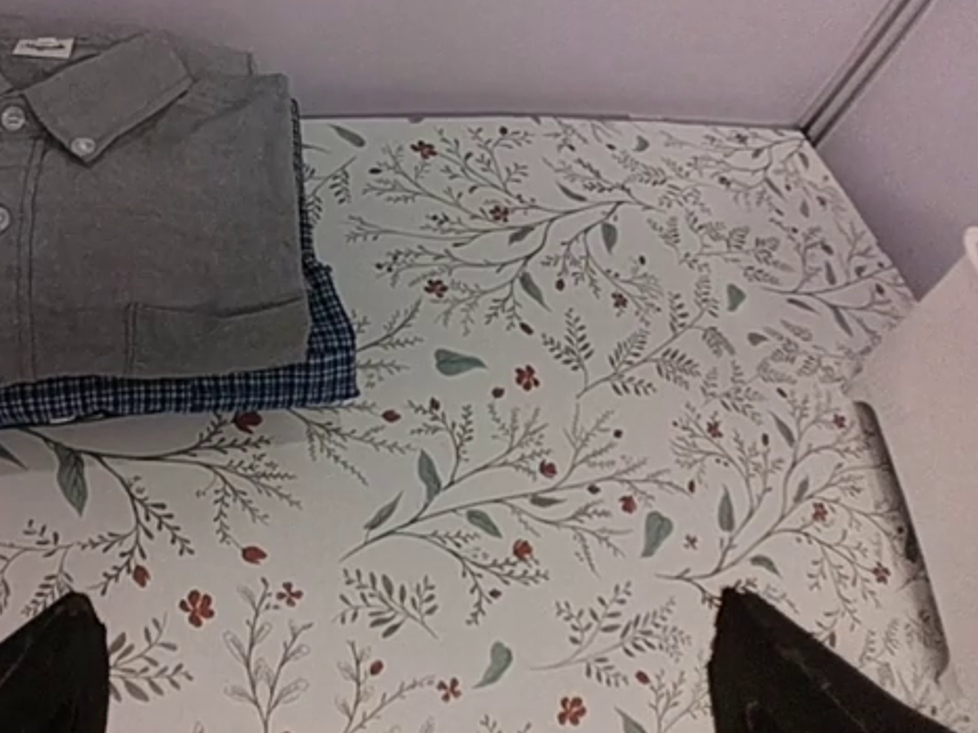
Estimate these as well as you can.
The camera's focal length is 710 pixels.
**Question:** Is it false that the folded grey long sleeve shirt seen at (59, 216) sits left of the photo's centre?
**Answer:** No

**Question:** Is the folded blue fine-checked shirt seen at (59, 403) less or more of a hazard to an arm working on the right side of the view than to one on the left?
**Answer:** Less

